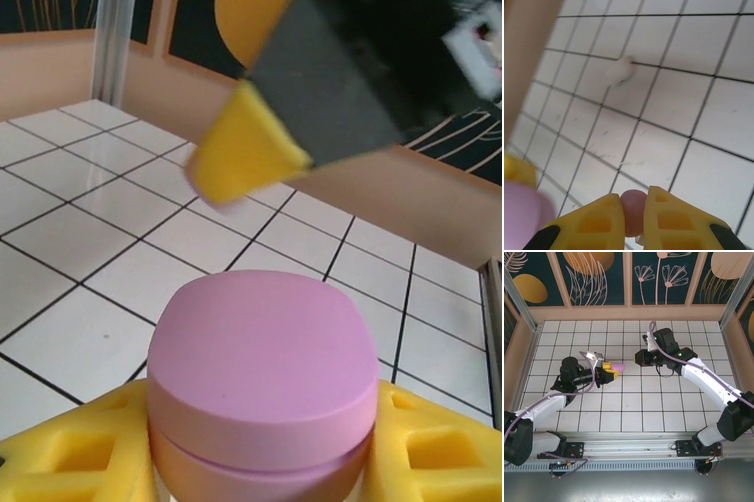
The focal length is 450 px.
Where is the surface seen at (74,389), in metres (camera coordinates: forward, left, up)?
(0.332, 0.130, -0.102)

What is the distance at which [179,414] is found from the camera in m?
0.064

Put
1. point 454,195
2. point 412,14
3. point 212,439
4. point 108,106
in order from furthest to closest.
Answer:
point 108,106 → point 454,195 → point 412,14 → point 212,439

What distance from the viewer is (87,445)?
69 mm

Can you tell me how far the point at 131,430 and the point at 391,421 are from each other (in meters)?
0.041

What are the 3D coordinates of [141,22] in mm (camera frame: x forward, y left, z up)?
(761, 187, 390)

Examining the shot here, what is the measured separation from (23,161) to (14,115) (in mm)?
154

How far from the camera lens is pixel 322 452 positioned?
6.4 cm

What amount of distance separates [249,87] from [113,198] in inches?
17.66

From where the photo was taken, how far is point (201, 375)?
6.7cm

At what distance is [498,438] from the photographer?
0.068m

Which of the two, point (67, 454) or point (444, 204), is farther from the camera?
point (444, 204)

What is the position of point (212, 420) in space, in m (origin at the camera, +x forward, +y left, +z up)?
(0.061, 0.005, -0.023)

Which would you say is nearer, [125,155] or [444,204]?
[125,155]

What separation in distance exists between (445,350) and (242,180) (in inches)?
16.87

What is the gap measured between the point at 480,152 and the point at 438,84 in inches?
23.64

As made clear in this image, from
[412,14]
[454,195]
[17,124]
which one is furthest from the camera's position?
[454,195]

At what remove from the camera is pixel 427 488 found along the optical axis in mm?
58

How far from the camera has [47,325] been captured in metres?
0.373

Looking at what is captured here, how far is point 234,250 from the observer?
0.538m

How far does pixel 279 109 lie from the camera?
14.1 centimetres

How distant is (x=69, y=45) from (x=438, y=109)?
28.41 inches

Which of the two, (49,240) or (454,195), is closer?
(49,240)
